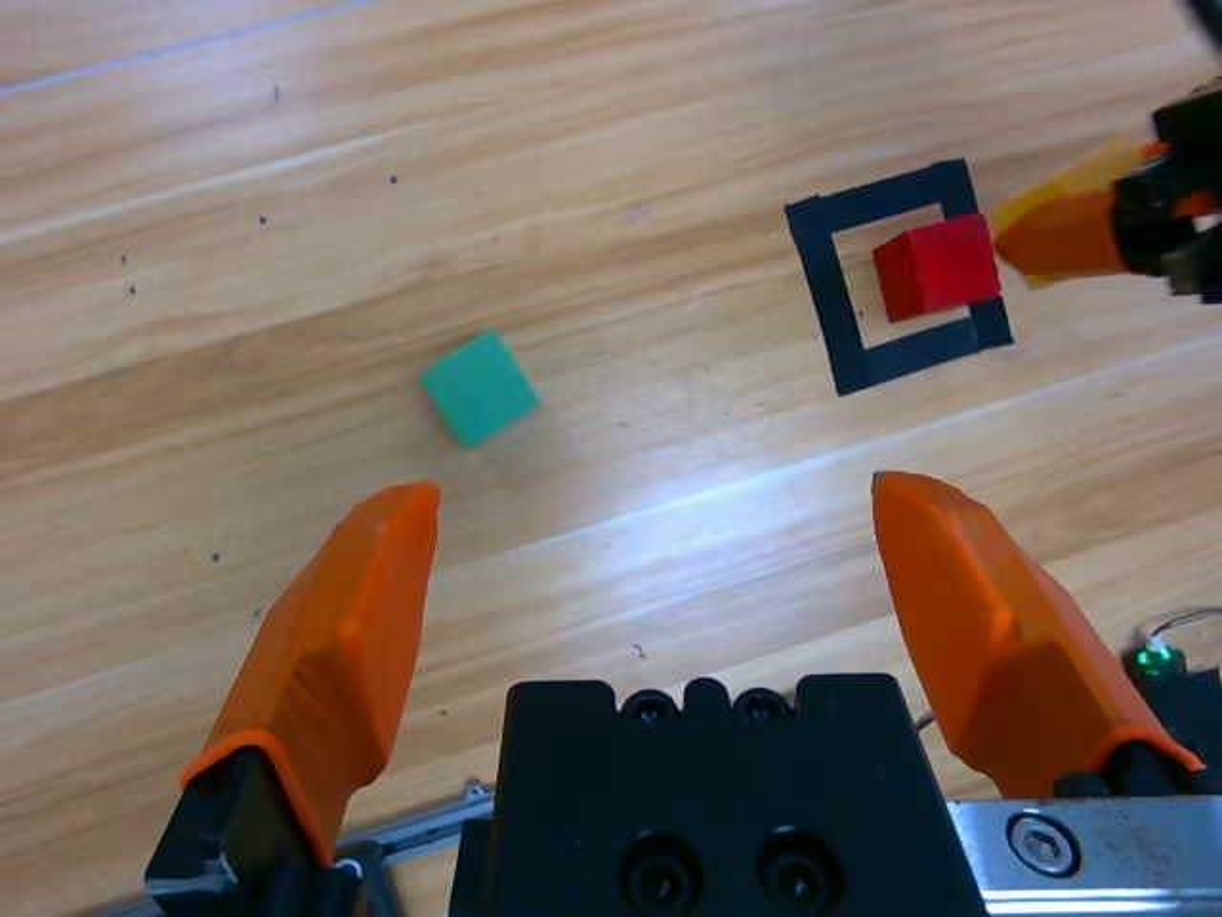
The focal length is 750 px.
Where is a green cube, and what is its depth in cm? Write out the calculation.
Location: (478, 386)
Edge pixels: (454, 350), (504, 429)
Size in the image = √((504 − 454)² + (429 − 350)²) = 93 px
Actual size ≈ 4.2 cm
Distance from the camera = focal length × actual size ÷ size in the image = 750 × 4.2 ÷ 93 = 33.9 cm
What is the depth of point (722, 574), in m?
0.39
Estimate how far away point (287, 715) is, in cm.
8.9
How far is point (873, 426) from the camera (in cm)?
39.3
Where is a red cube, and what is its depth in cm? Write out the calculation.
Location: (936, 266)
Edge pixels: (926, 225), (946, 310)
Size in the image = √((946 − 926)² + (310 − 225)²) = 87 px
Actual size ≈ 4.1 cm
Distance from the camera = focal length × actual size ÷ size in the image = 750 × 4.1 ÷ 87 = 35.3 cm
